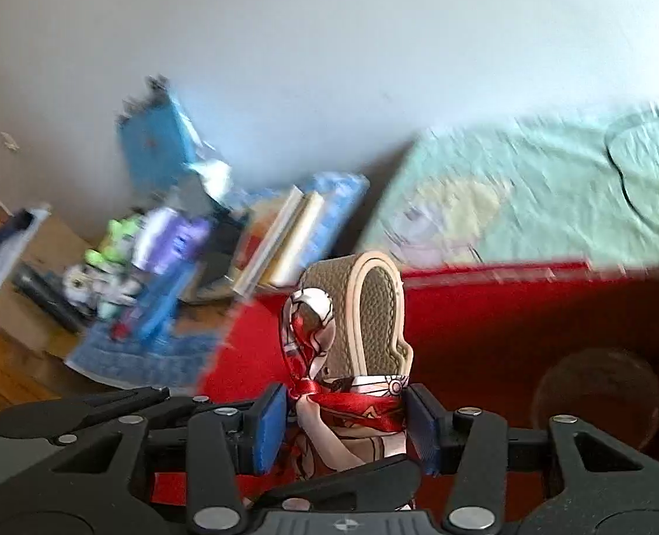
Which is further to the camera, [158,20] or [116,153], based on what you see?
[116,153]

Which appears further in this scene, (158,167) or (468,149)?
(158,167)

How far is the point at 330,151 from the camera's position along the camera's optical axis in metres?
0.69

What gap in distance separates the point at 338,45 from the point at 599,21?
0.34 m

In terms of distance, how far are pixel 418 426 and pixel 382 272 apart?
4.8 cm

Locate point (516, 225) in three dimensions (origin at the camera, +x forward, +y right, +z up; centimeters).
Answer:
(38.7, 17.7, 4.1)

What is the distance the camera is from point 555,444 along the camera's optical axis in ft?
0.23

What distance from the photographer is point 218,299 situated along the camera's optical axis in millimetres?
546

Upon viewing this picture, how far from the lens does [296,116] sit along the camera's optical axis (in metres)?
0.66

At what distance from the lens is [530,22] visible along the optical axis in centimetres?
40.4

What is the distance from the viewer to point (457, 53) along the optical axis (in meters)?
0.48

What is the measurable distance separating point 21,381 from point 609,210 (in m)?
2.42

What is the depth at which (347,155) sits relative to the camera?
676 millimetres

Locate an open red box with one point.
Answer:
[520, 327]

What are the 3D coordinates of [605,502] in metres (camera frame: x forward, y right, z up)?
(0.051, 0.044, -0.037)

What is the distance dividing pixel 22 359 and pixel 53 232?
384 millimetres

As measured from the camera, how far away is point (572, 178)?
1.275 ft

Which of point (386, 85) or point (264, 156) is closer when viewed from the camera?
point (386, 85)
